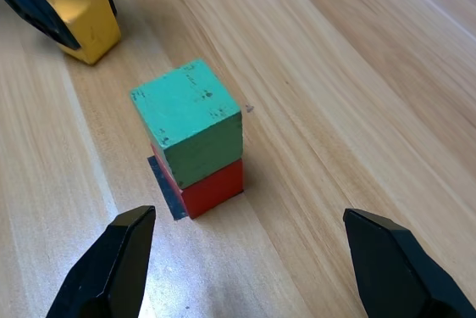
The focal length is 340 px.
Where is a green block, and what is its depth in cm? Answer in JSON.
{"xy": [196, 117], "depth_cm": 15.0}
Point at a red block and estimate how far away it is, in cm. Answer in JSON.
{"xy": [214, 187], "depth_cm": 19.5}
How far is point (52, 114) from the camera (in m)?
0.258
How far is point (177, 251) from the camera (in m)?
0.204
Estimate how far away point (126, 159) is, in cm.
23.5
